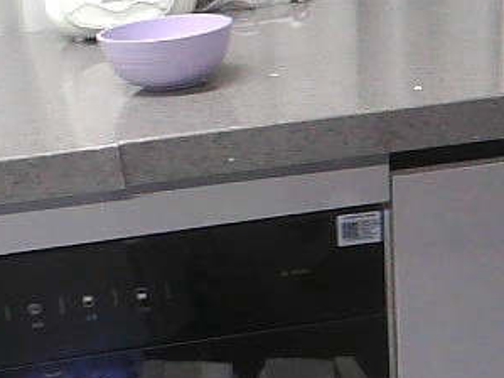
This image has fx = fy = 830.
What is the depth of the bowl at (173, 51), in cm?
79.5
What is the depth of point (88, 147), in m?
0.675
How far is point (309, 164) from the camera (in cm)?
70.7
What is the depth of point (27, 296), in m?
0.738
